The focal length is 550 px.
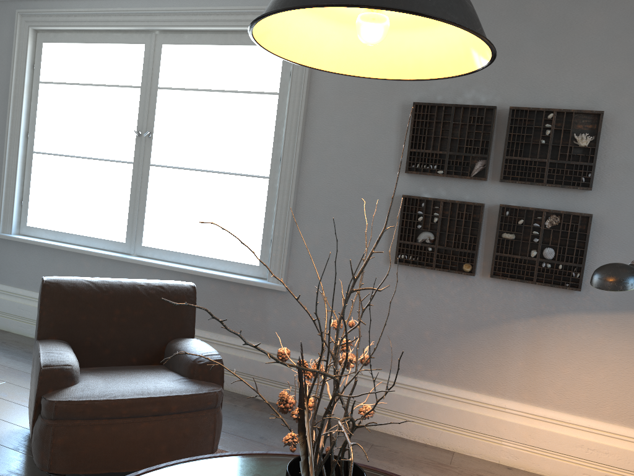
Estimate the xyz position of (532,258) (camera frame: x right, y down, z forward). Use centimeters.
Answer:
(118, 13, 300)

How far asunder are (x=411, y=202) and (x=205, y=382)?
60.4 inches

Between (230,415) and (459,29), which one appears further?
(230,415)

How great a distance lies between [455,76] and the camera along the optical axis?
126 cm

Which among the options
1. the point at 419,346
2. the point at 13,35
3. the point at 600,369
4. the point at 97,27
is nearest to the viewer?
the point at 600,369

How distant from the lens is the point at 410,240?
3236 mm

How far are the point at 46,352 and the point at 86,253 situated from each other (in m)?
1.84

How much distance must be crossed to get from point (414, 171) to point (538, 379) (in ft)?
4.47

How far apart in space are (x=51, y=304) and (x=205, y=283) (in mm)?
1213

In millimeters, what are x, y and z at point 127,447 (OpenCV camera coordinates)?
(-769, 867, 2233)

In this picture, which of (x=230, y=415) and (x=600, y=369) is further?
(x=230, y=415)

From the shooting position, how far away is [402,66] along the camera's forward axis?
1342mm

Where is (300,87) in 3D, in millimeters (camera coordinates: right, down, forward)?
(-105, -943, 3519)

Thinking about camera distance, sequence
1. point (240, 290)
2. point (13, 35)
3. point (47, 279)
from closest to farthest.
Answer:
point (47, 279), point (240, 290), point (13, 35)

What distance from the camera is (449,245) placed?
3.20 meters

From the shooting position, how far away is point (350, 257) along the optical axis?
11.3 feet

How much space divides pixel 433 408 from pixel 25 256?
3.36 m

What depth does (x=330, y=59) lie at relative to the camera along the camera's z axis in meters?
1.35

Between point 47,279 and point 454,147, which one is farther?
point 454,147

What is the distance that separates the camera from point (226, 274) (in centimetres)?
370

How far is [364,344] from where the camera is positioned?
341 centimetres

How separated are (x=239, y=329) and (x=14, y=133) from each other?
2.49 m

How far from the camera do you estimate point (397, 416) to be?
3.30 meters
